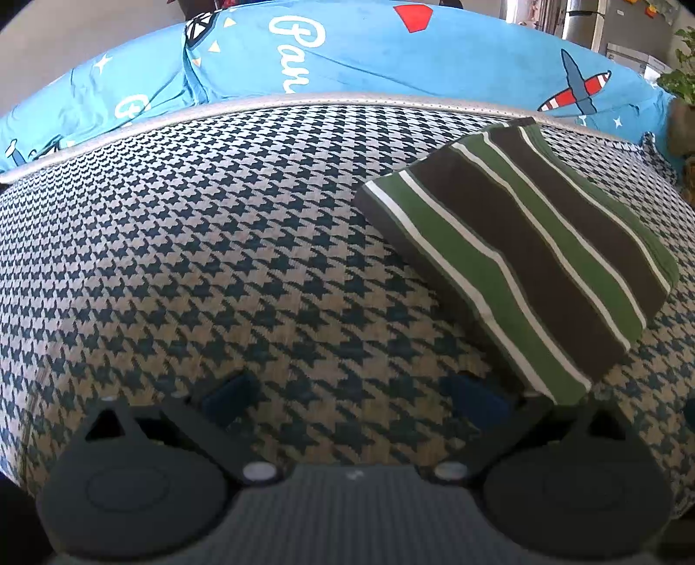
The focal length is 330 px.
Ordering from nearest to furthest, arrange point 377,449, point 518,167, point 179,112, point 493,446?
point 493,446
point 377,449
point 518,167
point 179,112

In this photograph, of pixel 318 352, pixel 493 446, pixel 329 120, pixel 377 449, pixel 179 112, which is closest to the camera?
pixel 493 446

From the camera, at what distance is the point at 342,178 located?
0.879ft

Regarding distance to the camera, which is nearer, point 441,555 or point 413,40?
point 441,555

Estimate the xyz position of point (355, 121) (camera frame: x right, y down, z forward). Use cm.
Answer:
(0.1, -21.2, 34.3)

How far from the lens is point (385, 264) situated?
0.668 feet

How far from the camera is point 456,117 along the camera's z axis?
37.2 centimetres

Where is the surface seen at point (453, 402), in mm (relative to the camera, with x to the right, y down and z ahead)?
(44, 46, 134)

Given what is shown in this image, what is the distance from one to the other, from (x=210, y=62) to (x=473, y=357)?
1.700 feet

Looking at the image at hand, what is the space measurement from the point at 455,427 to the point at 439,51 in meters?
0.49

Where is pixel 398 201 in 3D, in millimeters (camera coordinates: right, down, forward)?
(30, -66, 210)

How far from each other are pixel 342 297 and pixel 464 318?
70mm

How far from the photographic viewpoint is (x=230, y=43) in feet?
1.13

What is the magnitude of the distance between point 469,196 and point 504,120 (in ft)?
1.02

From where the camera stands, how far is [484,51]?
360 mm

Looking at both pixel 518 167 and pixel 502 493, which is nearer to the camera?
pixel 502 493

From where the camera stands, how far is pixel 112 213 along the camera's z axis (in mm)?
254

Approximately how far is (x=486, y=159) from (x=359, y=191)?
9.9cm

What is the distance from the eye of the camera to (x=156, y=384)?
146 millimetres

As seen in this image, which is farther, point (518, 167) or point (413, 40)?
point (413, 40)

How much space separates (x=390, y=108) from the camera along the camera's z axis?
14.82 inches

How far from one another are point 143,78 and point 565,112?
71.4 cm

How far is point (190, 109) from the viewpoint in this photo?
1.262 feet
